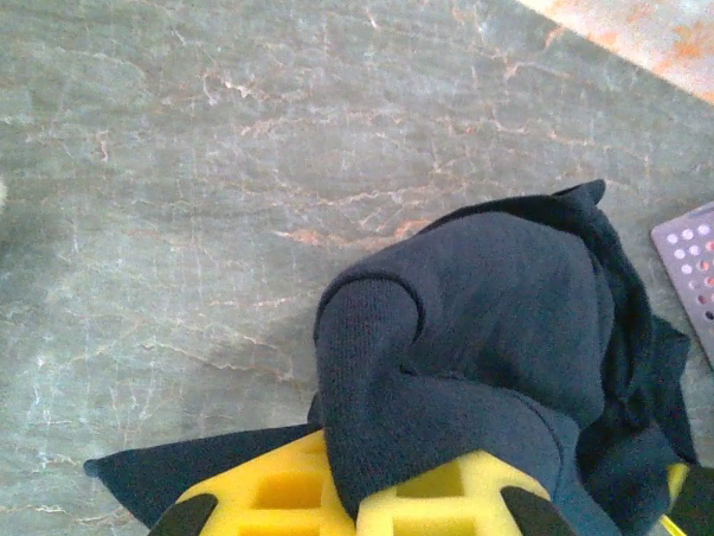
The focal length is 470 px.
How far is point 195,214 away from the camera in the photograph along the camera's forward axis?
32.8 centimetres

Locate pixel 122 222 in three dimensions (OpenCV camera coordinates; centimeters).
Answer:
(-15.9, -3.1, 31.3)

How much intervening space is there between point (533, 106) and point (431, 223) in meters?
0.169

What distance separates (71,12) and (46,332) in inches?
9.11

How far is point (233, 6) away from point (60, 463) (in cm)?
35.0

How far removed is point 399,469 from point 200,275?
276mm

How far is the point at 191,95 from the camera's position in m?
0.345

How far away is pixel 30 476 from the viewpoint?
10.64 inches

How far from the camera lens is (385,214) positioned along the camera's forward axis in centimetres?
37.0

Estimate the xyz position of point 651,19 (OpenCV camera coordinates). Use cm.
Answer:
(29.5, -24.8, 46.1)

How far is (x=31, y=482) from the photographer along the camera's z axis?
270mm

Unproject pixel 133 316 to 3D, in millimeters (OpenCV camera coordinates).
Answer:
(-147, 31, 303)

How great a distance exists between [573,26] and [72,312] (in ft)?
1.717

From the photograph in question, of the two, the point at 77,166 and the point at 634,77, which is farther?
the point at 634,77

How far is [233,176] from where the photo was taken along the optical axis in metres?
0.342

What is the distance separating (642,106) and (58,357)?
1.849 ft

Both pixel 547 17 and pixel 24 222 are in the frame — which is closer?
pixel 24 222

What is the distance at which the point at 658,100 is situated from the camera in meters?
0.486

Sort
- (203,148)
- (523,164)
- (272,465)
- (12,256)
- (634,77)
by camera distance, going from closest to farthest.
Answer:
(272,465)
(12,256)
(203,148)
(523,164)
(634,77)

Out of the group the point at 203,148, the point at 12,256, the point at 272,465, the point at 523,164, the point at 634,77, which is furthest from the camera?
the point at 634,77

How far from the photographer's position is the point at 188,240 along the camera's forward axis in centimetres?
32.3

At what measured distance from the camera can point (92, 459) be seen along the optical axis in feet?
0.920
